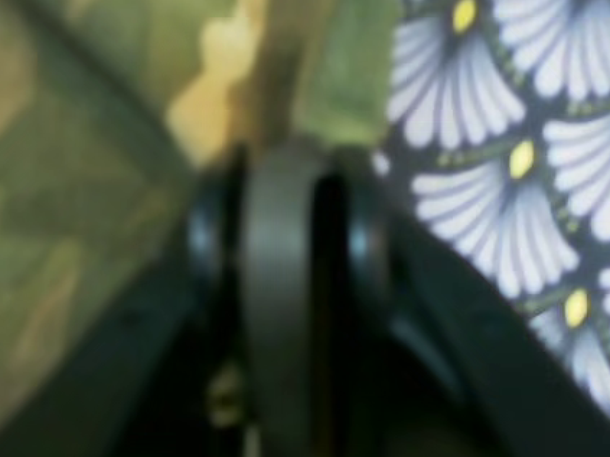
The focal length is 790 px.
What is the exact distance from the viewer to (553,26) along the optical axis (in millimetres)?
147

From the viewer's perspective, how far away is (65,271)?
0.118m

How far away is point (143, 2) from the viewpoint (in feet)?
0.407

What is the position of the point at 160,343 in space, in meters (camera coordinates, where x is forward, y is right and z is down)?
(0.080, -0.015, 0.012)

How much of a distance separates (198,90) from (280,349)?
48 mm

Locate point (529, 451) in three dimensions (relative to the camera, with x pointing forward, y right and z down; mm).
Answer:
(64, 19, 19)

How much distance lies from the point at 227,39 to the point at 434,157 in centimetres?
4.1

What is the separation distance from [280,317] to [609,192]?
7.9 cm

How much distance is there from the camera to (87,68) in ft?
0.402

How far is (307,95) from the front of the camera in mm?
123

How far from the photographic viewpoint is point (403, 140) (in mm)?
139

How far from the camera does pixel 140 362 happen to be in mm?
77

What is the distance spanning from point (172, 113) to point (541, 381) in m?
0.072

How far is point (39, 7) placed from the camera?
123 millimetres

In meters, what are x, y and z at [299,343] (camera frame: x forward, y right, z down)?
(0.094, -0.001, 0.014)

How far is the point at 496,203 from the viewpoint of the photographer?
14.0 centimetres

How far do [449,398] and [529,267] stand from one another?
0.069 m
